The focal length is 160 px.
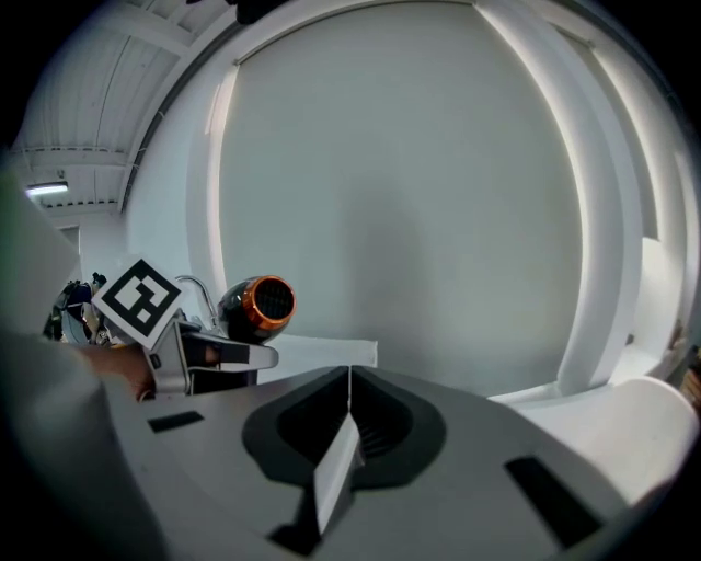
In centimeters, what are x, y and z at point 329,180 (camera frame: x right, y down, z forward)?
(-7.3, -32.2, 48.0)

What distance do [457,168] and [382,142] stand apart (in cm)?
23.2

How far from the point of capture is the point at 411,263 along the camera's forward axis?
0.462 m

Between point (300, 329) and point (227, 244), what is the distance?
0.528m

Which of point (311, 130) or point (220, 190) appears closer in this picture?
point (311, 130)

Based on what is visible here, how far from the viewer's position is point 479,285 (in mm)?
418

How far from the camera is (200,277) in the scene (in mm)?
607

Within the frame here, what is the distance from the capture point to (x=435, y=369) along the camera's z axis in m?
0.502

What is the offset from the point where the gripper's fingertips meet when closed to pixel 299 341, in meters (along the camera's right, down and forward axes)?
(-0.131, 0.106, 0.304)

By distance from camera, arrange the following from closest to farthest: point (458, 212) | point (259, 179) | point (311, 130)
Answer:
point (458, 212)
point (311, 130)
point (259, 179)

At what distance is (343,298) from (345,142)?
0.511 m

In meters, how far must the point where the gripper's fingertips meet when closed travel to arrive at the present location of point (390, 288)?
0.406

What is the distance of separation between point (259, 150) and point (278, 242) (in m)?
0.421

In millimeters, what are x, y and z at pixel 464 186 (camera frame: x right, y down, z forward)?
(319, -266, 378)

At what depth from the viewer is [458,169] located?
373 mm

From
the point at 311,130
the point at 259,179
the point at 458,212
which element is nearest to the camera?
the point at 458,212

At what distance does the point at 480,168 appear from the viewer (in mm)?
353

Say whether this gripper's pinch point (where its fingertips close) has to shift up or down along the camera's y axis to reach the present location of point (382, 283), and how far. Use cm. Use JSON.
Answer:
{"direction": "up", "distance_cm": 4.6}

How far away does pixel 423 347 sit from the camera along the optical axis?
1.637 ft

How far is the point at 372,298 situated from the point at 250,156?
780mm

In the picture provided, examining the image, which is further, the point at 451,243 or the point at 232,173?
the point at 232,173

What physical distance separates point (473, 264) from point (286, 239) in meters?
0.611

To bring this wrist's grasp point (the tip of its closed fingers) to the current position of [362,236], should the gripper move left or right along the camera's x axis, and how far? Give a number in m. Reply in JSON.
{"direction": "right", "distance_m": 0.037}

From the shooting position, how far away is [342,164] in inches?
18.08

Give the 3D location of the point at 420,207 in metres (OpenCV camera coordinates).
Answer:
(0.192, -0.207, 0.426)

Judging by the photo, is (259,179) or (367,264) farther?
(259,179)

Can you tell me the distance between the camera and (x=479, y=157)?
0.345 m
